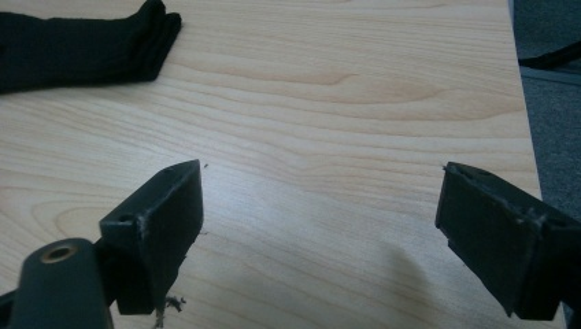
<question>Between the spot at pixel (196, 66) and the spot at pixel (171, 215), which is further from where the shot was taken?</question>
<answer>the spot at pixel (196, 66)</answer>
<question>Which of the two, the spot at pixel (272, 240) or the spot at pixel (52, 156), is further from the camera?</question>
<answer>the spot at pixel (52, 156)</answer>
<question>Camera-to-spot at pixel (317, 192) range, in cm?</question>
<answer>13.4 cm</answer>
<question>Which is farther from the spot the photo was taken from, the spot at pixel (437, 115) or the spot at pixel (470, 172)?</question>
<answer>the spot at pixel (437, 115)</answer>
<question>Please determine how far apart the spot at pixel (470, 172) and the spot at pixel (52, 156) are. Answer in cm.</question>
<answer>19.2 cm</answer>
